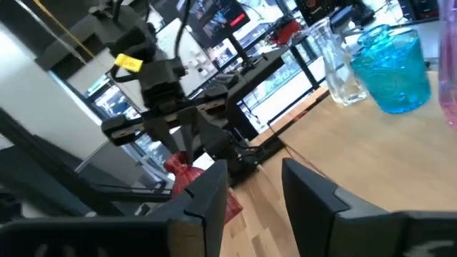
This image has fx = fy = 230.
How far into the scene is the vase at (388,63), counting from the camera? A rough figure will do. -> 243 mm from the camera.
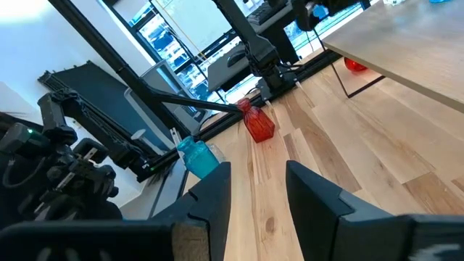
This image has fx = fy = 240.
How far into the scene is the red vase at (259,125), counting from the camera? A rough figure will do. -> 588 mm from the camera.
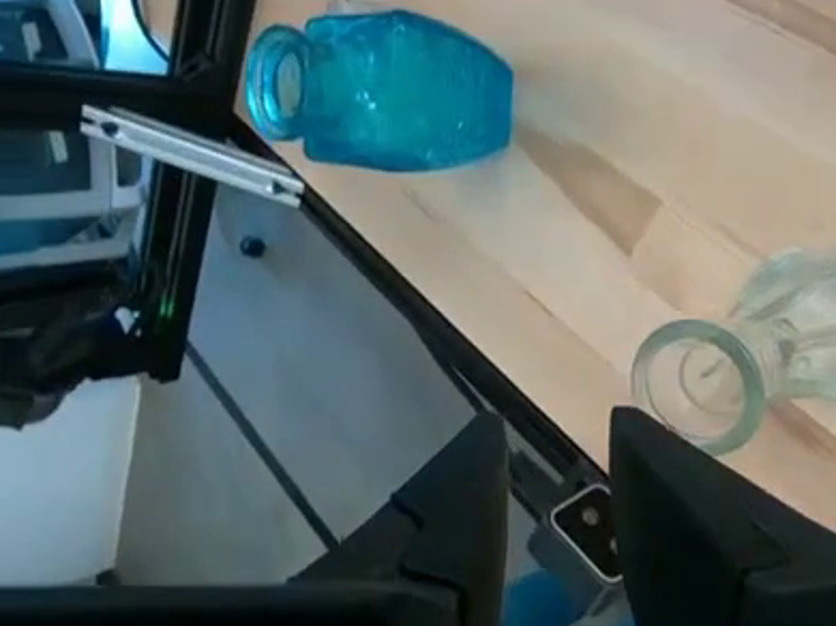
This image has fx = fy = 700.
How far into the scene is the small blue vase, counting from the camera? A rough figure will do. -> 291 mm from the camera.
